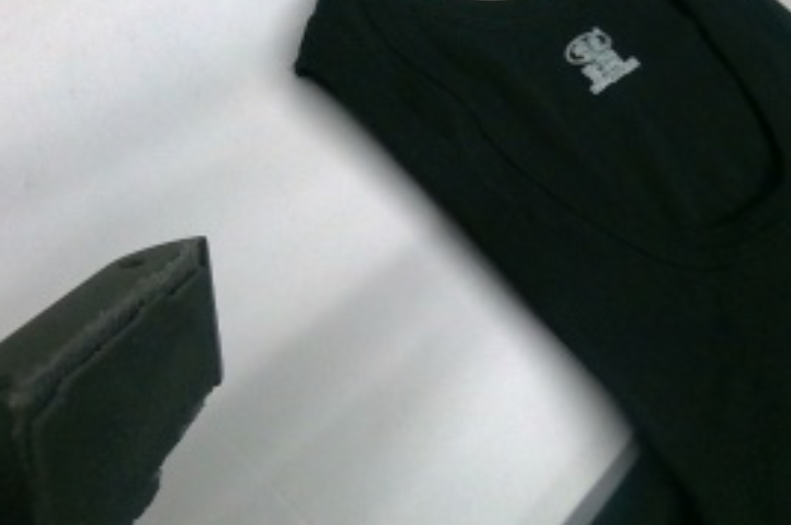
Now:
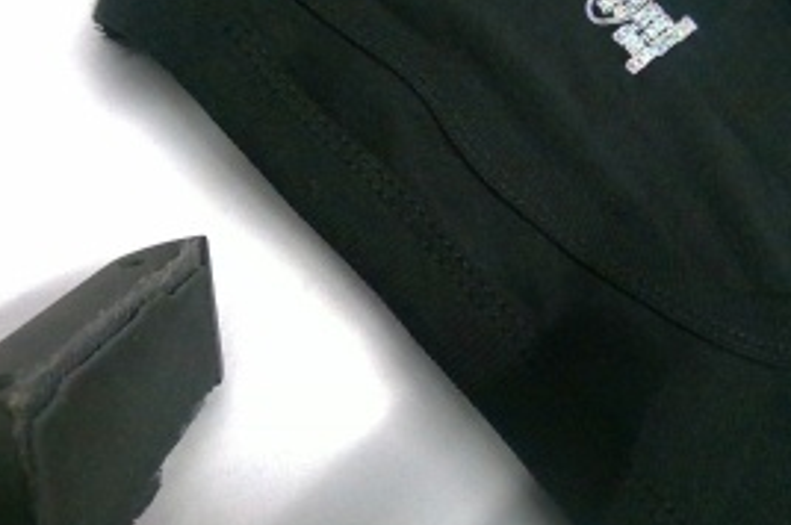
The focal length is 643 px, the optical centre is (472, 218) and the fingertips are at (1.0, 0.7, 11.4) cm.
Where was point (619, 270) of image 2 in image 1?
[581, 206]
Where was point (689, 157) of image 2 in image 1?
[630, 146]
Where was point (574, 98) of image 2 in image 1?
[557, 110]
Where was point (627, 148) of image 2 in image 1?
[590, 140]
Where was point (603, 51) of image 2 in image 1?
[576, 80]
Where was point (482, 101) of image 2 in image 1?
[501, 110]
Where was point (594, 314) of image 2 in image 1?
[566, 229]
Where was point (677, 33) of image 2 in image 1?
[625, 68]
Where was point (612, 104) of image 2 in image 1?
[582, 113]
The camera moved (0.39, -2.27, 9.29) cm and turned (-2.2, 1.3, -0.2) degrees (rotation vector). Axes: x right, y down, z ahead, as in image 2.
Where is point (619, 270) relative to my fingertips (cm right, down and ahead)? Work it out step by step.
Same point in image 1: (581, 206)
Lens distortion: small
Corrected for the turn = (581, 206) rotated by (2.2, -1.3, 0.2) degrees = (566, 182)
Parallax in y = 182 - 270 = -88 px
Pixels from centre = 182 - 218 = -36 px
Depth = (focal length * move down - pixels from centre * move ahead) / parallax = (643 * (-2.27) - (-36) * 9.29) / (-88) = (-1459.61 - (-334.44)) / (-88) = -1125.17 / (-88) = 12.8 cm
Right of the camera = (x - centre x) * depth / focal length = (619 - 472) * 12.8 / 643 = 2.9 cm
Down from the camera = (y - centre y) * depth / focal length = (270 - 218) * 12.8 / 643 = 1.0 cm
Offset = (right, down, depth) - fingertips = (2.9, 1.0, 12.8) - (1.0, 0.7, 11.4) = (1.9, 0.3, 1.4) cm
Would closing now pinch that exact spot? maybe
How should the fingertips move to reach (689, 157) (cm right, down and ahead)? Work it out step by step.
Same point in image 1: (630, 146)
Lens distortion: small
Corrected for the turn = (630, 146) rotated by (2.2, -1.3, 0.2) degrees = (616, 122)
Parallax in x = 616 - 689 = -73 px
Pixels from centre = 616 - 472 = 144 px
Depth = (focal length * move right - pixels from centre * move ahead) / parallax = (643 * 0.39 - 144 * 9.29) / (-73) = (250.77 - 1337.76) / (-73) = -1086.99 / (-73) = 14.9 cm
Right of the camera = (x - centre x) * depth / focal length = (689 - 472) * 14.9 / 643 = 5.0 cm
Down from the camera = (y - centre y) * depth / focal length = (157 - 218) * 14.9 / 643 = -1.4 cm
Offset = (right, down, depth) - fingertips = (5.0, -1.4, 14.9) - (1.0, 0.7, 11.4) = (4.0, -2.1, 3.5) cm
Would closing now pinch that exact spot? no
